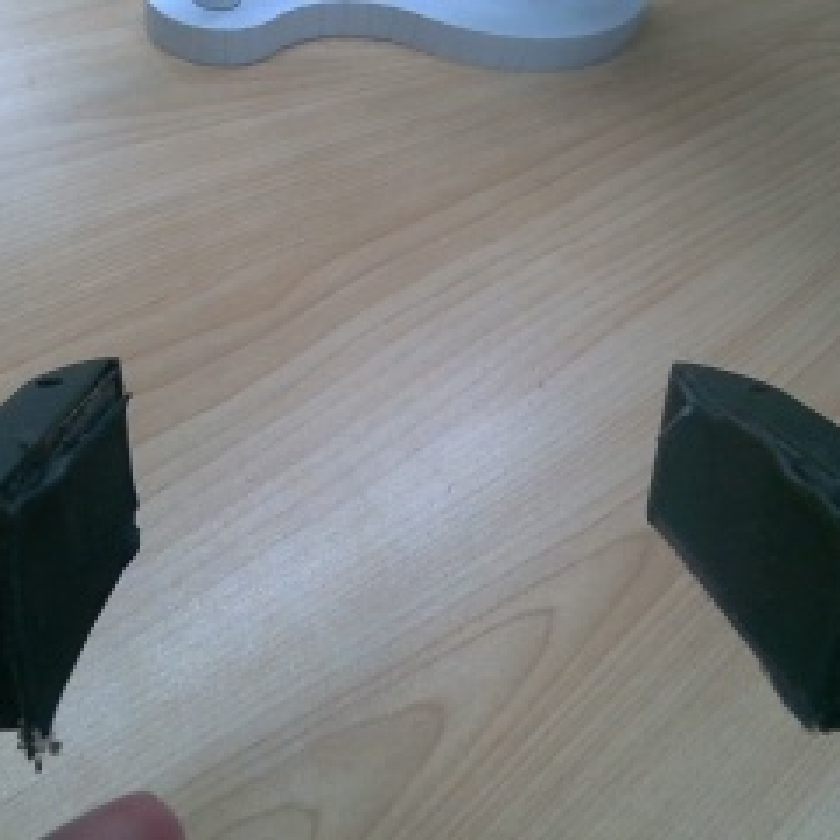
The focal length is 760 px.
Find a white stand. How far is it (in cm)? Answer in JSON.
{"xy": [488, 33], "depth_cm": 31.9}
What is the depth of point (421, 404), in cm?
22.5
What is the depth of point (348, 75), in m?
0.313
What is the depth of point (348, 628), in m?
0.185
